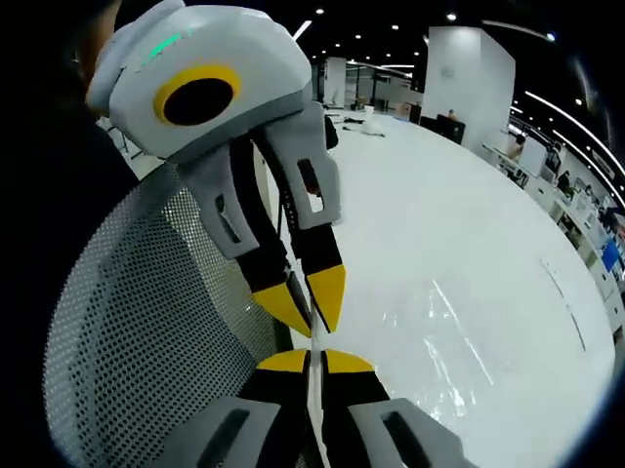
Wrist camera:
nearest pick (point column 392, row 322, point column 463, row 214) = point column 392, row 322
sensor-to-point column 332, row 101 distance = 5118 millimeters
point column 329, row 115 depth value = 1084 millimeters
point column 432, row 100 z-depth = 1912 millimeters
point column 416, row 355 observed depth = 170 millimeters
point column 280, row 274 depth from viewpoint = 114 millimeters
